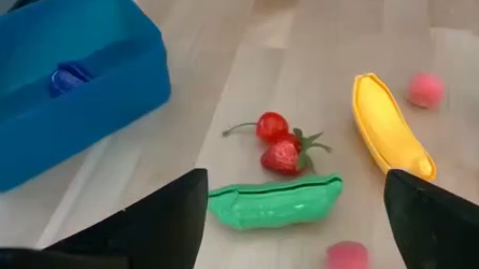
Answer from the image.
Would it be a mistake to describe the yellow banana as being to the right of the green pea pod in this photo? No
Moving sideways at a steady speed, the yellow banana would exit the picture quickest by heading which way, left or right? Right
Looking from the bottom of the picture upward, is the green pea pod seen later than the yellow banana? No
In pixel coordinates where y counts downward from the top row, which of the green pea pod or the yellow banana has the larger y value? The green pea pod
